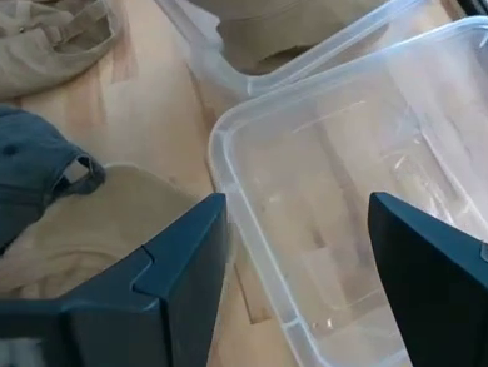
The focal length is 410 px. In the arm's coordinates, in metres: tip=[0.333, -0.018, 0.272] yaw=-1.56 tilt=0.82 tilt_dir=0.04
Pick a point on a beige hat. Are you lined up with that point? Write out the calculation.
Beige hat: at (95, 227)
Spot straight below the gripper: (293, 288)
Offset right in the picture ≈ -0.168 m
Offset up in the picture ≈ 0.064 m
Picture right, in the arm's axes = (cos(yaw), sin(yaw)) = (cos(-1.56), sin(-1.56)) = (0.011, -1.000)
Picture up, in the arm's axes = (-sin(yaw), cos(yaw)) = (1.000, 0.011)
Move = offset right * picture right + offset up * picture up = -0.168 * (0.011, -1.000) + 0.064 * (1.000, 0.011) = (0.062, 0.169) m
New position = tip + move = (0.333, -0.018) + (0.062, 0.169) = (0.395, 0.151) m
Distance to move = sqrt(0.062^2 + 0.169^2) = 0.180 m
Lined up (within 0.02 m)? 0.180 >= 0.02, so no
